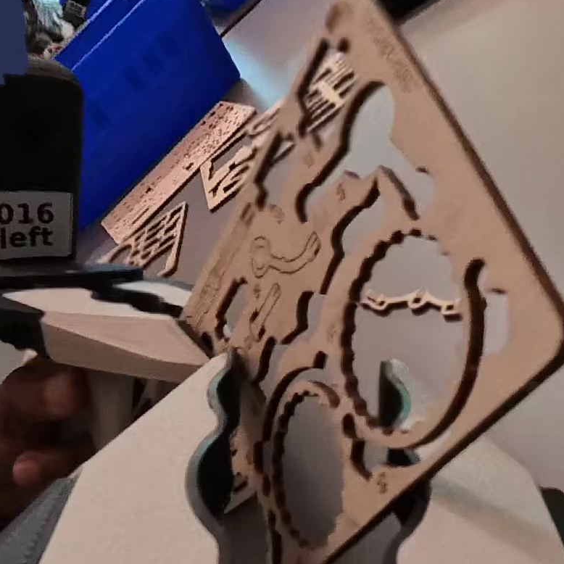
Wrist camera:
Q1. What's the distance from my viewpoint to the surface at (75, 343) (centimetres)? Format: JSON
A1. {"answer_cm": 18.0}

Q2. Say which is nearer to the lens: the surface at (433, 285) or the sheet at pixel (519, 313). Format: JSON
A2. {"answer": "sheet at pixel (519, 313)"}

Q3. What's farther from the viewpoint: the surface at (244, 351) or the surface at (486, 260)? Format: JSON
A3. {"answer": "surface at (244, 351)"}

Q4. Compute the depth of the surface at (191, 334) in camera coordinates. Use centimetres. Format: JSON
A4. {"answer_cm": 17.0}

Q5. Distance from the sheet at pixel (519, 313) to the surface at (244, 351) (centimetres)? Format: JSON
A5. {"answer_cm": 8.1}

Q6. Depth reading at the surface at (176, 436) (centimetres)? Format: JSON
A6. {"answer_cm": 10.0}

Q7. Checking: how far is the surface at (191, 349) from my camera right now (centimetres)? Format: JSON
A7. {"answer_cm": 16.5}

